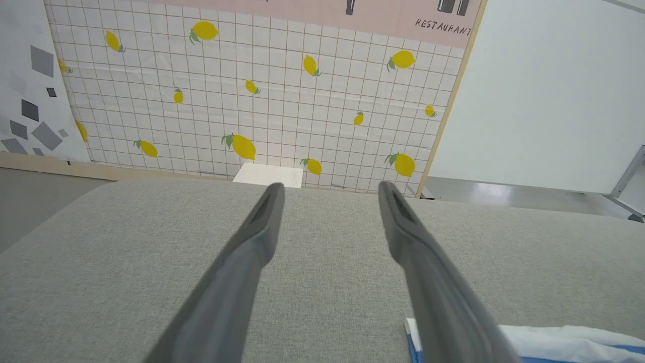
1. Point (x=540, y=109) is how far from the camera?
A. 101.0 centimetres
B. 48.8 centimetres
C. 23.6 centimetres
A. 101.0 centimetres
2. Point (x=349, y=175) is how far from the camera?
A. 137.1 centimetres
B. 202.4 centimetres
C. 92.8 centimetres
C. 92.8 centimetres
3. Point (x=372, y=88) is how far from the camera?
A. 52.0 centimetres
B. 78.3 centimetres
B. 78.3 centimetres
4. Point (x=586, y=271) is how far from the camera?
A. 29.1 centimetres
B. 13.5 centimetres
C. 62.8 centimetres
A. 29.1 centimetres
5. Point (x=576, y=320) is how far from the camera?
A. 22.5 centimetres
B. 10.3 centimetres
A. 22.5 centimetres
6. Point (x=522, y=193) is how far from the camera?
A. 117.7 centimetres
B. 29.0 centimetres
C. 237.2 centimetres
D. 58.4 centimetres
A. 117.7 centimetres
7. Please estimate how far point (x=540, y=109) lies from point (x=576, y=320).
A. 202.1 centimetres
B. 365.7 centimetres
C. 111.7 centimetres
D. 661.8 centimetres
C. 111.7 centimetres
8. What depth would a depth sensor at the camera report for point (x=514, y=217)?
A. 40.6 centimetres
B. 28.1 centimetres
C. 58.8 centimetres
A. 40.6 centimetres
